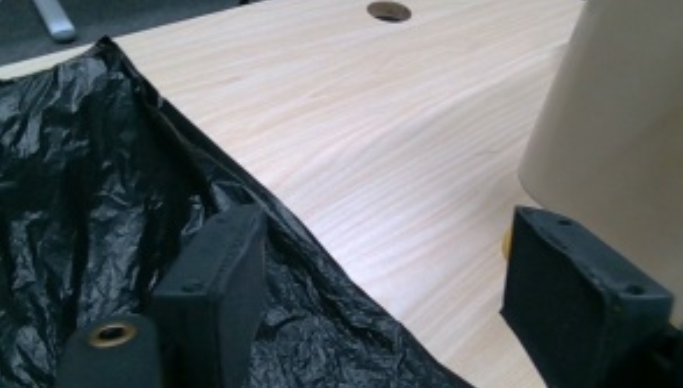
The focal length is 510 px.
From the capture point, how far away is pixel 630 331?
0.227ft

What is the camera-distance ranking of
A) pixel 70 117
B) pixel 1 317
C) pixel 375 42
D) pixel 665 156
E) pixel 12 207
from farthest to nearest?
pixel 375 42
pixel 70 117
pixel 12 207
pixel 1 317
pixel 665 156

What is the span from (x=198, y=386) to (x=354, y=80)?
0.419 metres

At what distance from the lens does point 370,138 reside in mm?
413

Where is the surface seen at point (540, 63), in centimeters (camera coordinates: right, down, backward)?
(20.4, -13.4, -52.5)

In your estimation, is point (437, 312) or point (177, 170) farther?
point (177, 170)

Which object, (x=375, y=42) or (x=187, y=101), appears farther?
(x=375, y=42)

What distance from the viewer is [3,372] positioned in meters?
0.250

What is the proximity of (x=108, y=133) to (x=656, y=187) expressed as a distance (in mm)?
349

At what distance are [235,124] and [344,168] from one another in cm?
9.8

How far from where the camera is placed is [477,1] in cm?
61.1

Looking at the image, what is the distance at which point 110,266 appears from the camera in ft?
0.967

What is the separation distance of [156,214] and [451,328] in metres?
0.198

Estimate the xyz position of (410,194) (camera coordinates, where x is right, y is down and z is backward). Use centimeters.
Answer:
(5.0, 0.0, -37.3)

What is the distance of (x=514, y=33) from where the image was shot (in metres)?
0.564

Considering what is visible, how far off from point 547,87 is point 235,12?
1.066ft

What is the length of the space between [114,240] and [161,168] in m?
0.064

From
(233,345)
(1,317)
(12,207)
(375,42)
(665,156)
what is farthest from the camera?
(375,42)

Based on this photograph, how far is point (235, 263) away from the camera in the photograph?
0.080 metres

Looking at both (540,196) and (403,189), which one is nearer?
(540,196)

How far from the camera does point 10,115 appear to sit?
376 mm

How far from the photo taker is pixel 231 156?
383 millimetres

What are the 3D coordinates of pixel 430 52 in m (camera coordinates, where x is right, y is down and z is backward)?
(0.090, -0.143, -0.517)
